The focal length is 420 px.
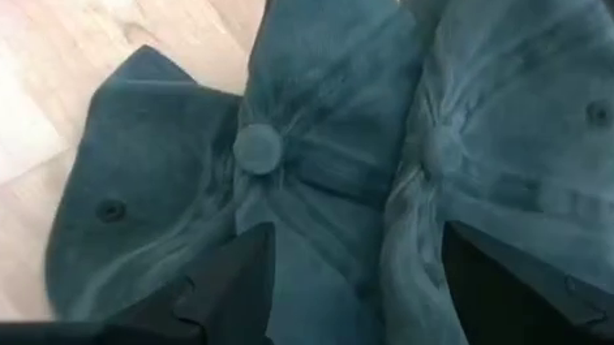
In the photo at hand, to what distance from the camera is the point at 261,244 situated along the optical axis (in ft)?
0.29

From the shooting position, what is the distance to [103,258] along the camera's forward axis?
0.519 ft

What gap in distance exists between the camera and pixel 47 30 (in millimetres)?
185

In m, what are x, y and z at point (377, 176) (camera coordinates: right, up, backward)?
(0.025, -0.001, -0.147)

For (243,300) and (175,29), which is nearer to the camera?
(243,300)

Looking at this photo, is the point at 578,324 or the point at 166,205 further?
the point at 166,205

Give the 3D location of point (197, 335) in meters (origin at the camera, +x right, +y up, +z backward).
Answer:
(-0.015, -0.022, -0.058)

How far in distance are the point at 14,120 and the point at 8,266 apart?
0.191 feet

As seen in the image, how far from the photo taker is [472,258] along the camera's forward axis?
0.284 feet

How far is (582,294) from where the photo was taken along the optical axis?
2.56 inches

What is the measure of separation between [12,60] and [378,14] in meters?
0.15

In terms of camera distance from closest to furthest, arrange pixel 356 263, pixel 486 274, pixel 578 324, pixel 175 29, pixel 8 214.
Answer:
pixel 578 324 → pixel 486 274 → pixel 356 263 → pixel 8 214 → pixel 175 29

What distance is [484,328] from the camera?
83mm

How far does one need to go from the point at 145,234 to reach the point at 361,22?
4.38 inches

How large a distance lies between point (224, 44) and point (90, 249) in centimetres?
11.9

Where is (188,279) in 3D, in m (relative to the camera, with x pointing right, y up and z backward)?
(-0.020, -0.018, -0.073)

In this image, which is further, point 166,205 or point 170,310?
point 166,205

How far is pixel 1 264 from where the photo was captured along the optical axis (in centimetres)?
16.0

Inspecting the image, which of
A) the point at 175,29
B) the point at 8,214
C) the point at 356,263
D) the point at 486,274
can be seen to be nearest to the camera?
the point at 486,274

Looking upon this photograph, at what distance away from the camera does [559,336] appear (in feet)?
0.20

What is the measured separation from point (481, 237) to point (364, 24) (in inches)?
3.49

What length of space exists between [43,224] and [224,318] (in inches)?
5.41

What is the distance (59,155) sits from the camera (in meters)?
0.18
